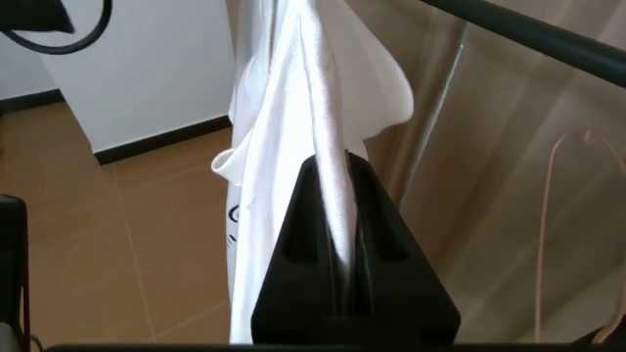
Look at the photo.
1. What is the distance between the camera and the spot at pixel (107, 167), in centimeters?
Depth: 161cm.
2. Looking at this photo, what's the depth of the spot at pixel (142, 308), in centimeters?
About 115cm.
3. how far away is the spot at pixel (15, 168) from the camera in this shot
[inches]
It's roughly 62in from the lens.
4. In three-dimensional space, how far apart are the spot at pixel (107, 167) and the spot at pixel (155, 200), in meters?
I'd say 0.37m.
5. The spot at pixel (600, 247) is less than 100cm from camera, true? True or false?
true
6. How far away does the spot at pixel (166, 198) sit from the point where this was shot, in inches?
Somewhere near 60in.
